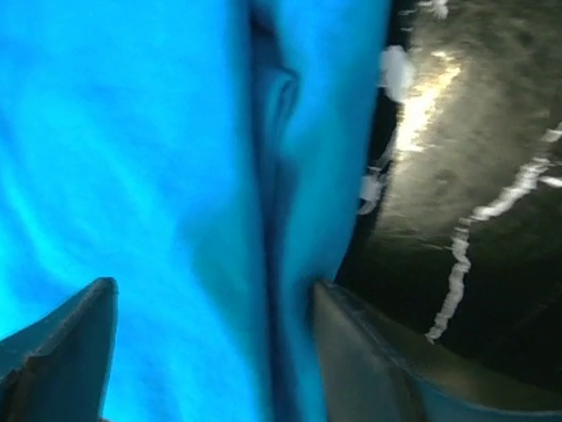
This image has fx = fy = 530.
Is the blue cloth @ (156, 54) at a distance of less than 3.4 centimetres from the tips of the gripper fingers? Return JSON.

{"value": false}

